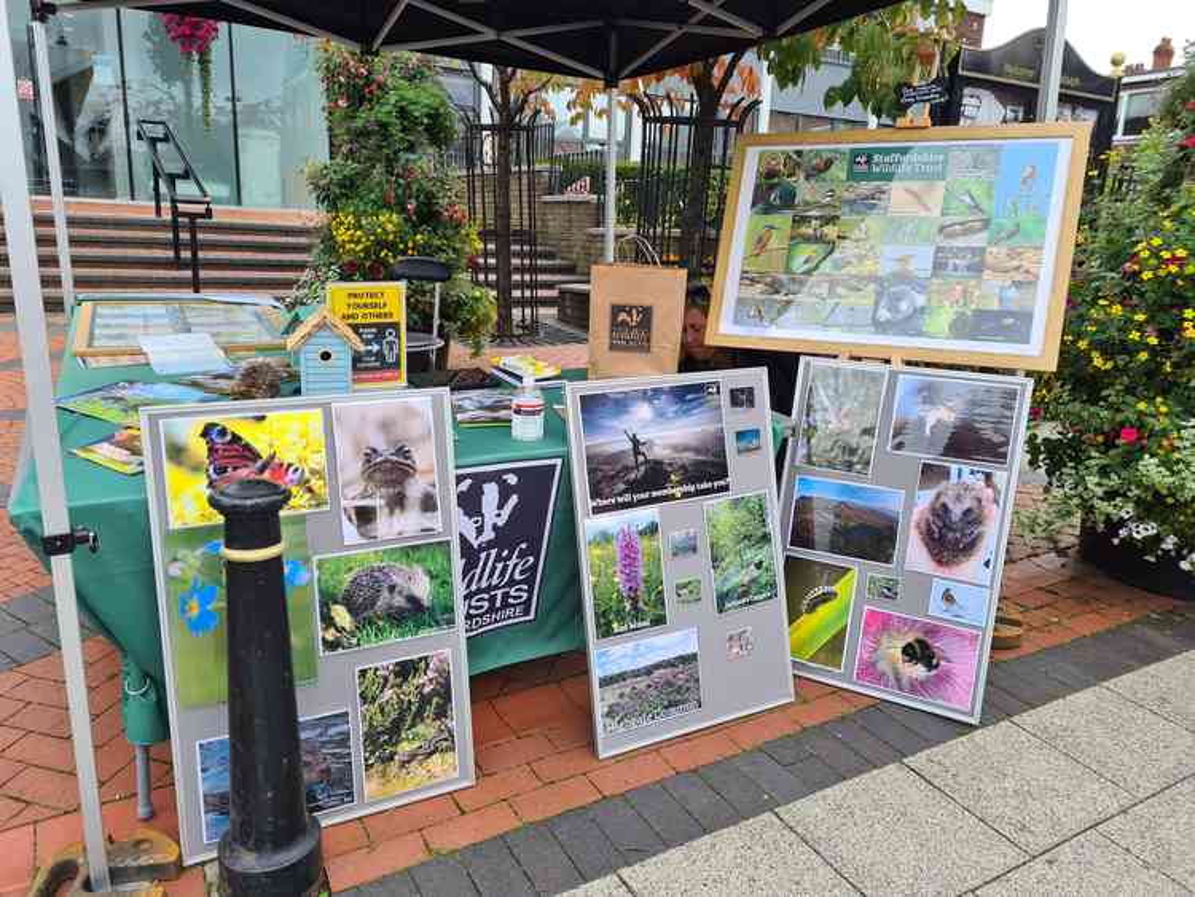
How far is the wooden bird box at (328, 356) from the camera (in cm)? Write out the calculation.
Endpoints: (324, 306), (324, 395)
Real span ≈ 26.4 cm
Span in the image = 395 − 306 = 89 px
Focal length ≈ 840 px
Depth = focal length × real span / span in the image = 840 × 26.4 / 89 = 249.2 cm
